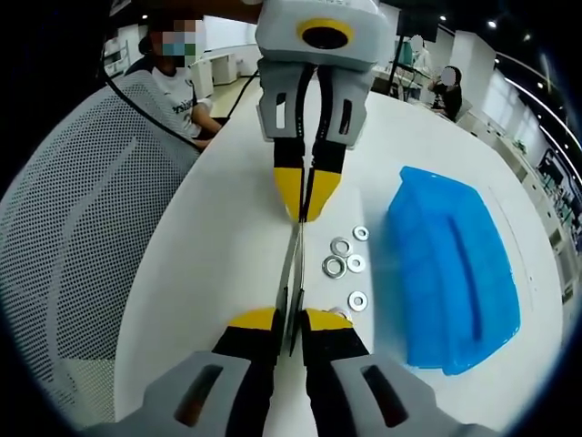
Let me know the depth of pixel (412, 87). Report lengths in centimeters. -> About 139.8 cm from the camera.
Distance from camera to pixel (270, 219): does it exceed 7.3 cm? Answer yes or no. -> yes
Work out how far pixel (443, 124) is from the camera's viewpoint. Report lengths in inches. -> 18.0 in, roughly.
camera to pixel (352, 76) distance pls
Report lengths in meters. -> About 0.100 m.
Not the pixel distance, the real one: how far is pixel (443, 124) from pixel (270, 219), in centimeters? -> I'd say 71.4 cm.
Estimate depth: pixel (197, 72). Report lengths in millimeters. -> It's about 2069 mm away.
